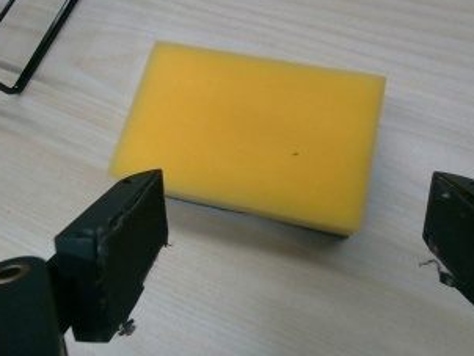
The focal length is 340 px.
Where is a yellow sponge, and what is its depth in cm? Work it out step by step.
Location: (255, 127)
Edge pixels: (130, 112), (371, 157)
Span in the image = √((371 - 130)² + (157 - 112)²) = 245 px
True span ≈ 10.7 cm
Depth = focal length · true span / span in the image = 340 · 10.7 / 245 = 14.8 cm
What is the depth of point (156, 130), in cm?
15.0
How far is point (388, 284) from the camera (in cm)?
15.4
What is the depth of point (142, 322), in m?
0.16
